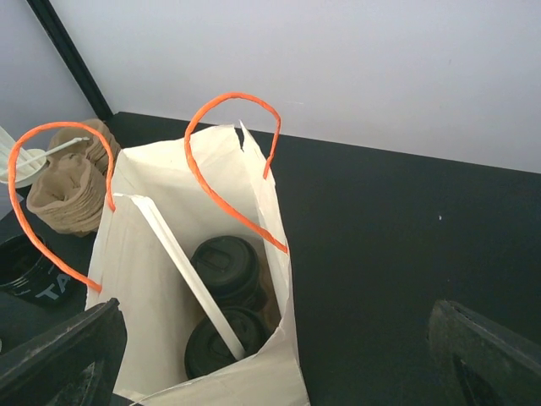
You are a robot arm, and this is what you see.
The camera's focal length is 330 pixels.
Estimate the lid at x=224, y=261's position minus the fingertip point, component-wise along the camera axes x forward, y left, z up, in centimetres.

29.7, 5.3, -3.5

